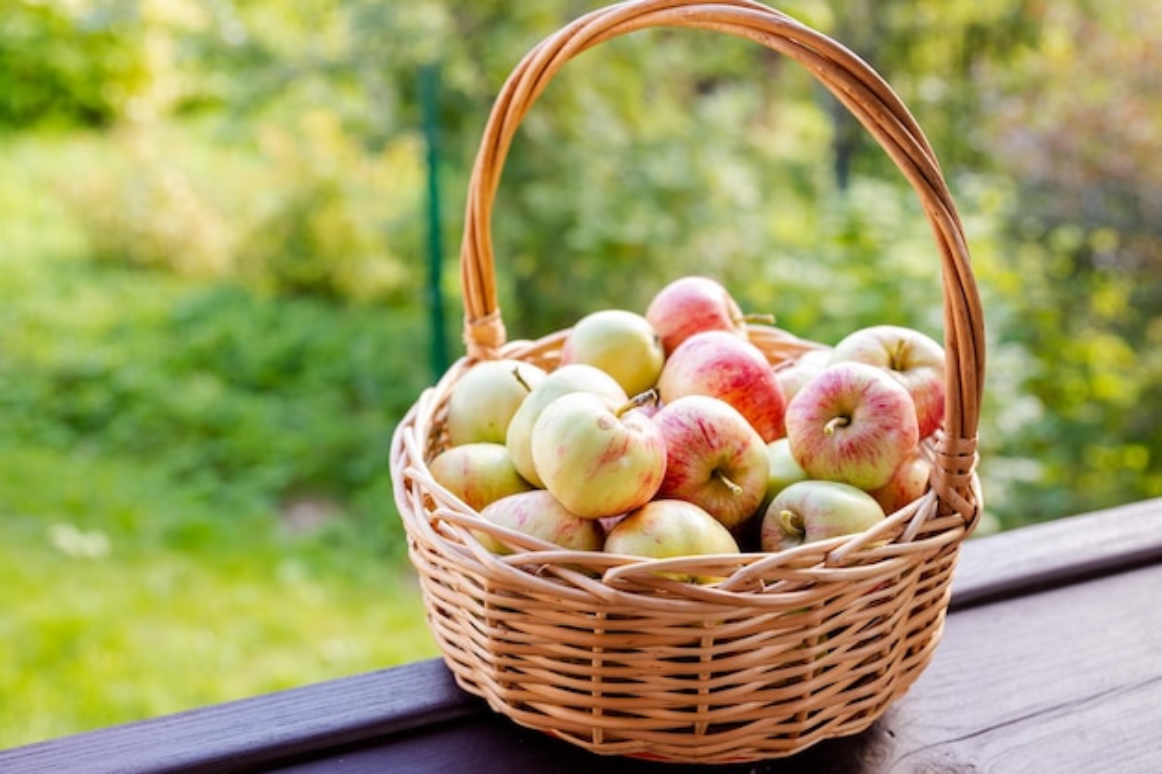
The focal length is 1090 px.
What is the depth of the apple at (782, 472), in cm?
86.5
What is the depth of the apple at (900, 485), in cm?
83.7
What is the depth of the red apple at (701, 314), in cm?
104.7
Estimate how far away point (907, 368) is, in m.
0.921
